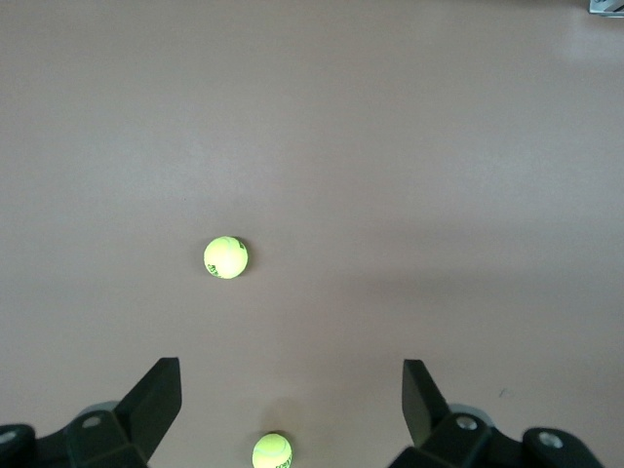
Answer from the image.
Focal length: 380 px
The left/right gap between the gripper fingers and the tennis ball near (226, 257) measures 12.9 centimeters to the left.
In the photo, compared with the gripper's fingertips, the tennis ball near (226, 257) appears higher.
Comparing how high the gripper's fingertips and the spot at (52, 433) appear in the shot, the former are higher.
